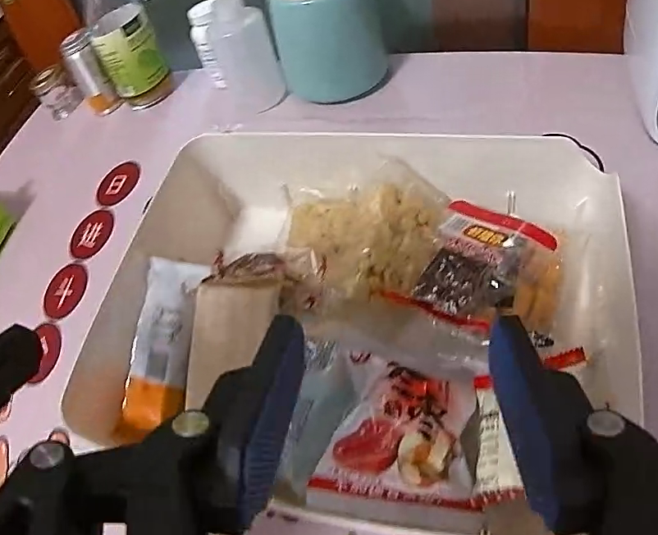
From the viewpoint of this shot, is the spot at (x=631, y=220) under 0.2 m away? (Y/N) N.
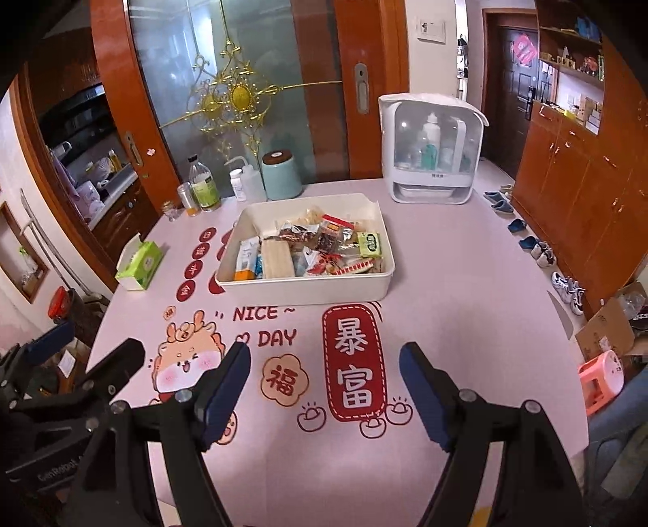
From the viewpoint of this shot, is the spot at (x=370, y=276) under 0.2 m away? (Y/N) N.
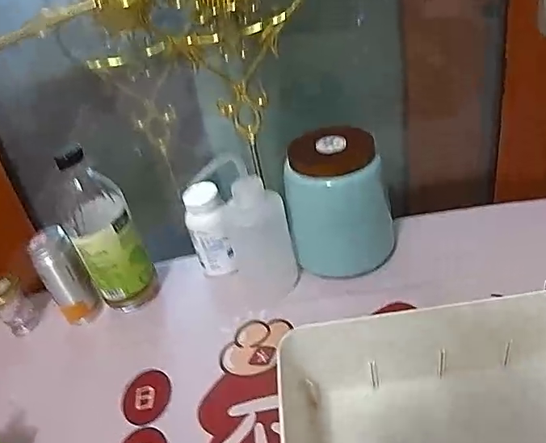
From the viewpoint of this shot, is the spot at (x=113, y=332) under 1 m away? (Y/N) Y.
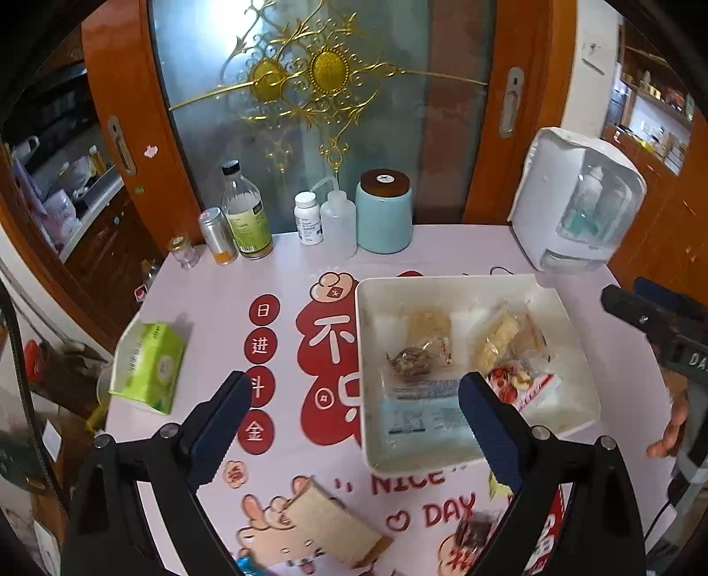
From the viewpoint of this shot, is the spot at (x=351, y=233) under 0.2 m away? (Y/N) N.
